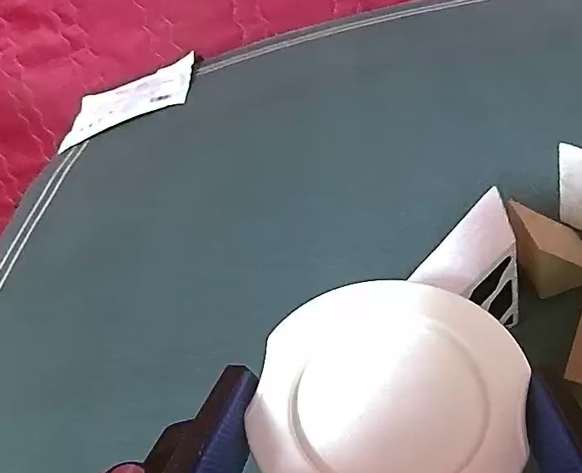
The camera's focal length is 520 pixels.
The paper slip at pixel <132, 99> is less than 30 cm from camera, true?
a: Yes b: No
b
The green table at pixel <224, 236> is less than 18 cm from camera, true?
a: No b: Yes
a
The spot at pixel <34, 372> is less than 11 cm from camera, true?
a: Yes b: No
b
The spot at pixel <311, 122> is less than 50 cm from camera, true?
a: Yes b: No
a
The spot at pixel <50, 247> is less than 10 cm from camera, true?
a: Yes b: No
b
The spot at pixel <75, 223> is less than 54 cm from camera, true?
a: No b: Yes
b
